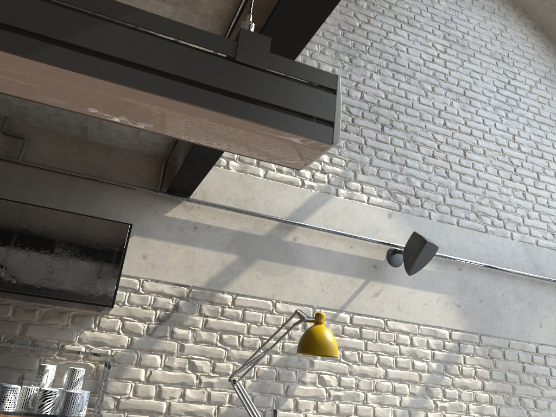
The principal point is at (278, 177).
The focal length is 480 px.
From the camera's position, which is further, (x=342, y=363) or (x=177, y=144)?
(x=342, y=363)

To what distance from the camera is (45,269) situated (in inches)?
88.4

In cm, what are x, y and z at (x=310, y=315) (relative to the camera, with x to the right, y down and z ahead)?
(21, 88, 307)

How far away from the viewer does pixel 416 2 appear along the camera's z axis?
440cm

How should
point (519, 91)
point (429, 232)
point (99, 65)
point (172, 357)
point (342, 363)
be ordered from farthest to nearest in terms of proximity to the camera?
1. point (519, 91)
2. point (429, 232)
3. point (342, 363)
4. point (172, 357)
5. point (99, 65)

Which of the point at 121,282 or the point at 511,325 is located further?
the point at 511,325

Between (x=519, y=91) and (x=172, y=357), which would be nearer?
(x=172, y=357)

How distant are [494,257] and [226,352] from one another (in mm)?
2273

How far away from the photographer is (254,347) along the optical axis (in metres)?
2.88

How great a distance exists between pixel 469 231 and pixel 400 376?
1.29 meters

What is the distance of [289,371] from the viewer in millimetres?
2909

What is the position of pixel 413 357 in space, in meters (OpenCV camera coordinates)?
(0.92, 1.22, 3.26)

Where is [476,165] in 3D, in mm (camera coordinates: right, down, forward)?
(1667, -100, 4035)

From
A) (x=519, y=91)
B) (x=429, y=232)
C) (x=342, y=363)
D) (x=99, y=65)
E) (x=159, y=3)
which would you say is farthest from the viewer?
(x=519, y=91)

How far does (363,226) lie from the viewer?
3.43 metres

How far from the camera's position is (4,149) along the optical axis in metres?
2.70

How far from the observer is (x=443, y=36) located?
441 centimetres

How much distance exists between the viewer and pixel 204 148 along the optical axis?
229cm

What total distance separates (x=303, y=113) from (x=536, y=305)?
3866mm

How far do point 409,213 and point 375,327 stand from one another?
90 cm

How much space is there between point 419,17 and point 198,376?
351 centimetres

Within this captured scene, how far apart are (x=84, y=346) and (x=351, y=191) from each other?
1.99 metres

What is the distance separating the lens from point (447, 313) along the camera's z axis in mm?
3467
